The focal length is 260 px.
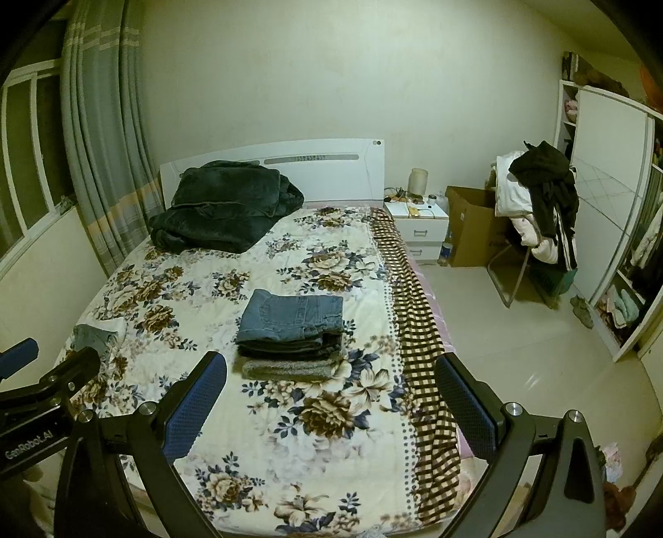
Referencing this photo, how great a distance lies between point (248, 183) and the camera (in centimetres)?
150.2

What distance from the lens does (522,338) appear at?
135.8 cm

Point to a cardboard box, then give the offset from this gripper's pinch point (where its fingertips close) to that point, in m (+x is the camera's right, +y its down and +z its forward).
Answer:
[472, 226], offset (1.091, -0.453, 1.572)

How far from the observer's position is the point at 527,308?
61.72 inches

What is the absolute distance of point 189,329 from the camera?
877 millimetres

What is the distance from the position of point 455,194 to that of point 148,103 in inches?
104.97

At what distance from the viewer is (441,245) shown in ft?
6.044

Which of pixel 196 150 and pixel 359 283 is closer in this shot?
pixel 359 283

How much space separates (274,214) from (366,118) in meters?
0.987

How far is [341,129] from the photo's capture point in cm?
164.0

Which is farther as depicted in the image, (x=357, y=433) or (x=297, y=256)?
(x=297, y=256)

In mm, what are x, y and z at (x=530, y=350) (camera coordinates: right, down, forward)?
(1356, 471, 1277)

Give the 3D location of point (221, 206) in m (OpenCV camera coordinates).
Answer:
(-0.635, -0.440, 1.370)

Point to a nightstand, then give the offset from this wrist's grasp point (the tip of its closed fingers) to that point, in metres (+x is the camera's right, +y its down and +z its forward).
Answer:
[420,226], offset (0.657, -0.430, 1.604)

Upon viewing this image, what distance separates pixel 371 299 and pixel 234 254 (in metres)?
0.751

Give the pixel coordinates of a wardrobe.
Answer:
(613, 207)

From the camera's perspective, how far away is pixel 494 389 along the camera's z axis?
3.663 ft

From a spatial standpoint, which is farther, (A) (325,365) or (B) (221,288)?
(B) (221,288)

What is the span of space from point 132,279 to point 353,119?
5.873 feet

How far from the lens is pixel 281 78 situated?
4.495 ft
